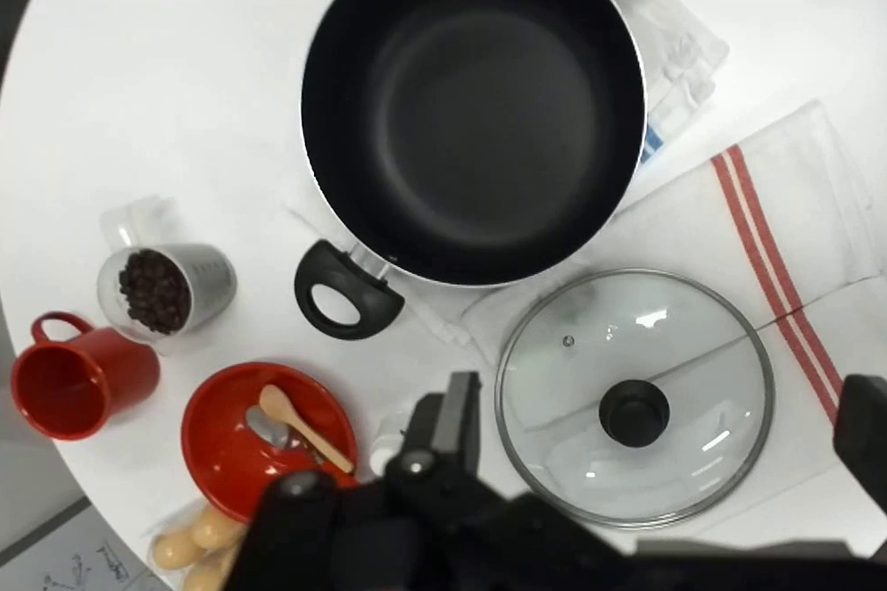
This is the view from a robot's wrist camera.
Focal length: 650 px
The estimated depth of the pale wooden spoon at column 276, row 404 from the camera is 60.2 centimeters.
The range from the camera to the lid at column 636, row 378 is 59.3 centimeters.
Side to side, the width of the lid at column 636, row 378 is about 24.8 centimeters.
